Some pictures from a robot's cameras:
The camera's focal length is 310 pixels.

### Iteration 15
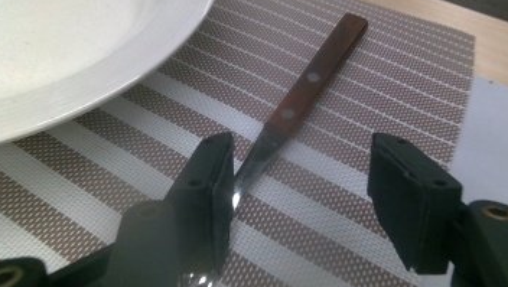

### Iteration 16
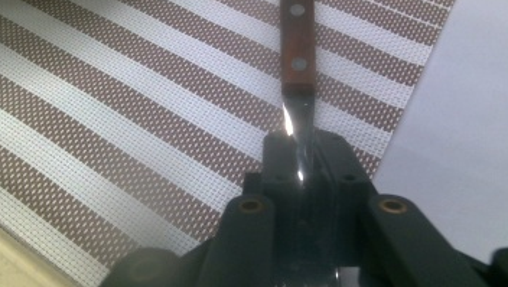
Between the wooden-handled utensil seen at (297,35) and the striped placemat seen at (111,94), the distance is 3.1 inches.
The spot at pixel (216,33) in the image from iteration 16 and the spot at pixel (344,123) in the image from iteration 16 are 2.7 inches apart.
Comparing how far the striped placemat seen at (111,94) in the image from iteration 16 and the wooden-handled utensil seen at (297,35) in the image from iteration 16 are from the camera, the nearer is the wooden-handled utensil.
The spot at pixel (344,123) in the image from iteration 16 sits 4.6 inches from the camera.
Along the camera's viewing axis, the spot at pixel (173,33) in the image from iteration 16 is 5.5 inches out.
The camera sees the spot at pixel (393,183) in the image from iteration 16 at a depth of 4.3 inches.
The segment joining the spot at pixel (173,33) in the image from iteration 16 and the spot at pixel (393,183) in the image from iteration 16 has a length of 4.3 inches.
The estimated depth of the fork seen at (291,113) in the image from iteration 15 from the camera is 5.7 inches.
